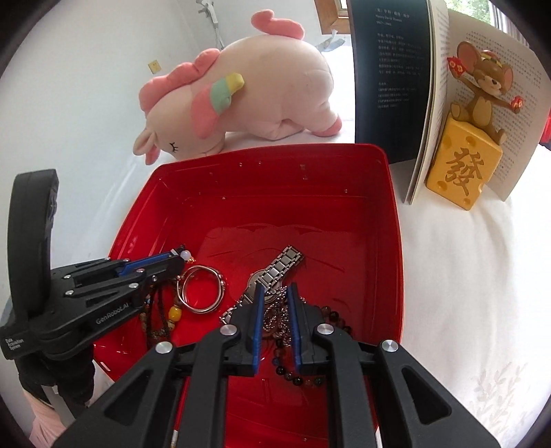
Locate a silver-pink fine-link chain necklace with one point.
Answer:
(274, 310)

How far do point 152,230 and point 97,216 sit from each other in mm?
298

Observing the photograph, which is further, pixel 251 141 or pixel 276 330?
pixel 251 141

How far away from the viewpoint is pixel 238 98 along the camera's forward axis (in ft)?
0.667

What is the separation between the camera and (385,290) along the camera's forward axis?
11.8 cm

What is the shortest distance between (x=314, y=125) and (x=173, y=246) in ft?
0.783

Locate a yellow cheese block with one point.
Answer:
(465, 145)

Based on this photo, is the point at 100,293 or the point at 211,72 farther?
the point at 211,72

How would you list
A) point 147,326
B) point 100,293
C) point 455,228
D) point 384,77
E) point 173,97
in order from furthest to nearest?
1. point 173,97
2. point 147,326
3. point 455,228
4. point 384,77
5. point 100,293

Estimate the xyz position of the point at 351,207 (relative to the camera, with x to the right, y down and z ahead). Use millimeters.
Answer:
(75, -27, 197)

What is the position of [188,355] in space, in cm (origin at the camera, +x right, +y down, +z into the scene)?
(-3.4, 4.7, 6.8)

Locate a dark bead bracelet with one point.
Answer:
(297, 380)

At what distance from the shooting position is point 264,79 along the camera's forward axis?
0.627 feet

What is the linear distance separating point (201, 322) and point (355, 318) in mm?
137

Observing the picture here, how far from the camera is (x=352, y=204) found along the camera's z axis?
19.8cm

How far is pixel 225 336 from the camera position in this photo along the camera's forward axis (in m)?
0.075

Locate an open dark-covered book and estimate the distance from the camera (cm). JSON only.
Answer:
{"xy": [393, 79], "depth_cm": 12.4}

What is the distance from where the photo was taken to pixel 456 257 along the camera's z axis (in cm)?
14.1

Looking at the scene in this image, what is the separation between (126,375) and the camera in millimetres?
47

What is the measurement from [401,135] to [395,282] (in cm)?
16.7

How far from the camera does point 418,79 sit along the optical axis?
12.1 cm
